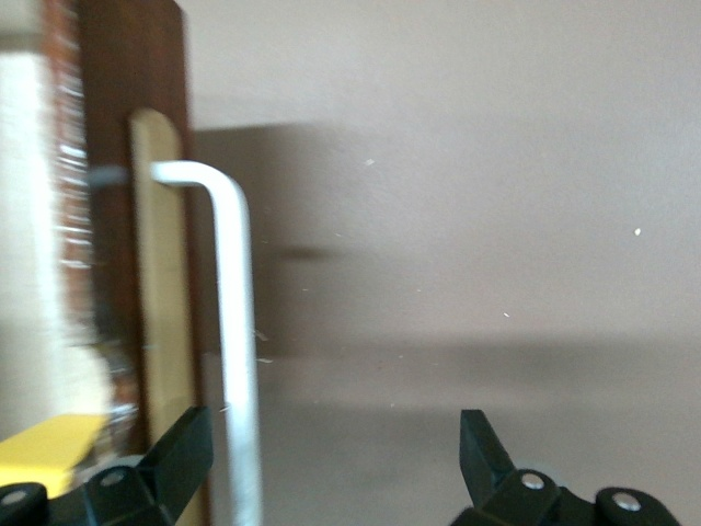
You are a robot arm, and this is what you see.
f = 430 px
how far the surface at x=526, y=49 from the surface at x=420, y=488
(in meters) Answer in JSON. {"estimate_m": 0.317}
I'm trying to tell which is farther from the camera, the white handle at x=237, y=362 or the surface at x=474, y=427. Answer in JSON. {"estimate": "white handle at x=237, y=362"}
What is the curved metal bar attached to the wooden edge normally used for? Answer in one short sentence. It is normally used as a handle for pulling something open or closed.
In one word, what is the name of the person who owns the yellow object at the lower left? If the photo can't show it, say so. Unknown
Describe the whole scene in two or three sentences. A pale, curved bar handle is mounted on a light strip against a dark brown wooden edge on the left, beside a plain greyish surface with a soft shadow and a few small specks. Black gripper fingers poke in from the bottom of the view. A yellow object and a bright, whitish area can be seen at the far left.
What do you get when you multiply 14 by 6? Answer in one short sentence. Multiplying 14 by 6 gives 84.
